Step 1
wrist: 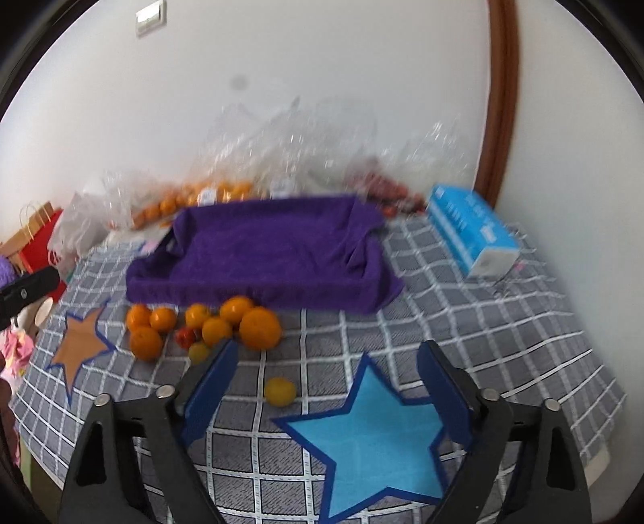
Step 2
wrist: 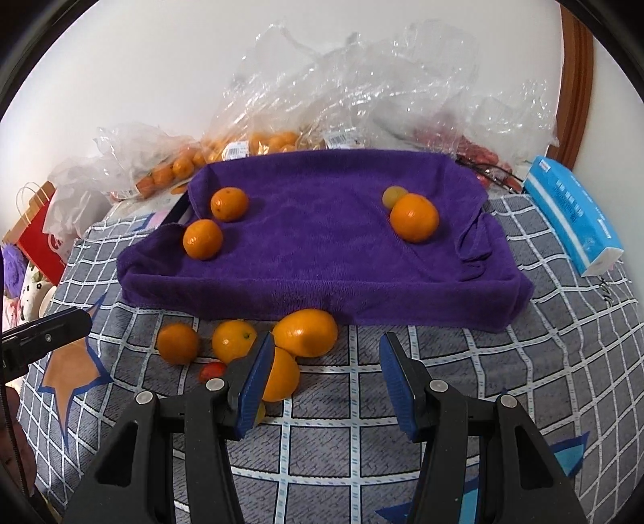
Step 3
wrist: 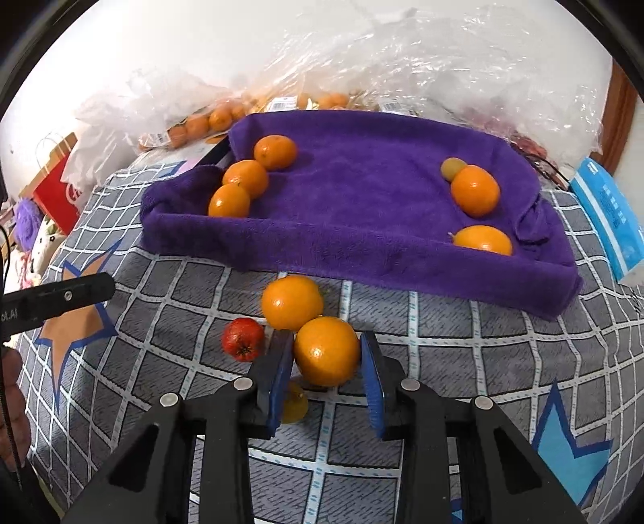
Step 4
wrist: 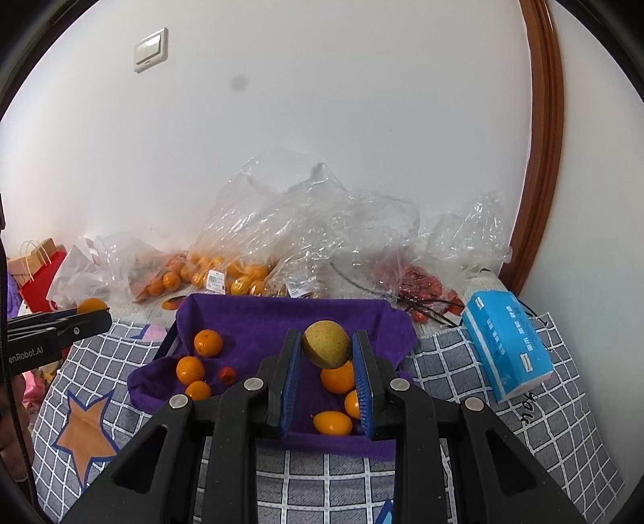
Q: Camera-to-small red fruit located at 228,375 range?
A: 10.9 inches
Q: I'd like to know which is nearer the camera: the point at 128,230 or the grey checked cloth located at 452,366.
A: the grey checked cloth located at 452,366
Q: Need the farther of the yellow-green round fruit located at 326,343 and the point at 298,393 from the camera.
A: the point at 298,393
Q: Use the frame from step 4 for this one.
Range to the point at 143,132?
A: 13.6 inches
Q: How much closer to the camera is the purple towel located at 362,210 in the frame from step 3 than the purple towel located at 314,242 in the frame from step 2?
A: 1.4 inches
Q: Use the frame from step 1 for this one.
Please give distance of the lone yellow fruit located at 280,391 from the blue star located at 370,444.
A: 3.5 inches
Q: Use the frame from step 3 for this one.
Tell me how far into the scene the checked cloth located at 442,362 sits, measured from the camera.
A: 4.8 inches
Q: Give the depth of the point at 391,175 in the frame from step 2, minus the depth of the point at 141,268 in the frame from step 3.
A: 4.1 inches
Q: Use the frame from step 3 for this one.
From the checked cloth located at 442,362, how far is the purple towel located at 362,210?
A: 4.9 inches
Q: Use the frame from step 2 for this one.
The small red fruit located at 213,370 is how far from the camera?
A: 5.4 inches
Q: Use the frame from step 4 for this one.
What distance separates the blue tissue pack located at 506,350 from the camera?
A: 9.2 inches
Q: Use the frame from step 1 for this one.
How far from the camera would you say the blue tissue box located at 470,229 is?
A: 11.2 inches
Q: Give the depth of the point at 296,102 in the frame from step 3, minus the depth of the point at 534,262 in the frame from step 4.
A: -5.6 inches
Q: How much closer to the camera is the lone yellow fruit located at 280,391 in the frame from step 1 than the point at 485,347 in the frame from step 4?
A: 3.3 inches
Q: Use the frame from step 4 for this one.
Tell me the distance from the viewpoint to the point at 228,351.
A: 12.8 inches
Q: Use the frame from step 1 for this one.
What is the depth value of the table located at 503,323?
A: 9.4 inches
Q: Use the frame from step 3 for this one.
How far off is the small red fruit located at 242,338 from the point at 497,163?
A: 11.6 inches
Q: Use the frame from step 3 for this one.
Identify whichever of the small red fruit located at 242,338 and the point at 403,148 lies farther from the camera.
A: the point at 403,148
